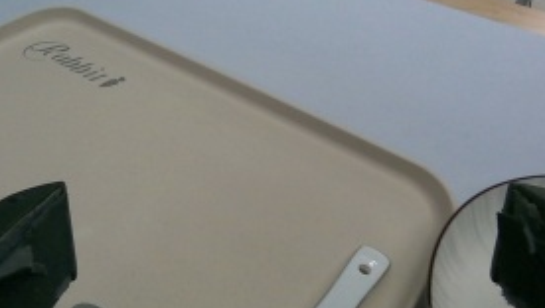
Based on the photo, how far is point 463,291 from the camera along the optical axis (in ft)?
0.678

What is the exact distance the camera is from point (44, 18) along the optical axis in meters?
0.374

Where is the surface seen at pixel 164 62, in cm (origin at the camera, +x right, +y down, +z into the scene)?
(-8.5, -7.2, 33.8)

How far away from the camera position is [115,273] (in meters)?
0.211

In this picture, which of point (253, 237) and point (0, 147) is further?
point (0, 147)

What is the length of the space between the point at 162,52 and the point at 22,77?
10.9 cm

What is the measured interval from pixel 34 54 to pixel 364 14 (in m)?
0.296

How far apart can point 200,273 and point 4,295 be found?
0.512ft

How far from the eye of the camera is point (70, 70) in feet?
1.080

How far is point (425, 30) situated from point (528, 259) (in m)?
0.359

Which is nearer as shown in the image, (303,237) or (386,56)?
(303,237)

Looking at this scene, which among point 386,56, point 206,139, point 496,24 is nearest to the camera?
point 206,139

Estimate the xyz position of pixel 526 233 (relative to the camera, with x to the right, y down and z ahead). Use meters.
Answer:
(0.047, 0.015, 0.081)

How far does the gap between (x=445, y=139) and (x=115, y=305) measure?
0.233 metres

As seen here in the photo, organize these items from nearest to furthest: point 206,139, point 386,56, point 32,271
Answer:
point 32,271, point 206,139, point 386,56

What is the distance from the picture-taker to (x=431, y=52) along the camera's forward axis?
37.7 cm

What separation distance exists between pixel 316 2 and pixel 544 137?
23.4 cm

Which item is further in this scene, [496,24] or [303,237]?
[496,24]

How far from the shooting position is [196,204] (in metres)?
0.245

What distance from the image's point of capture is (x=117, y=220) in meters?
0.234

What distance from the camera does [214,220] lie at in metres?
0.238

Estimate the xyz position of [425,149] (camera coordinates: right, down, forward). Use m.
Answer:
(0.101, -0.003, 0.292)

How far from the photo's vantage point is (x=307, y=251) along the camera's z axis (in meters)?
0.228
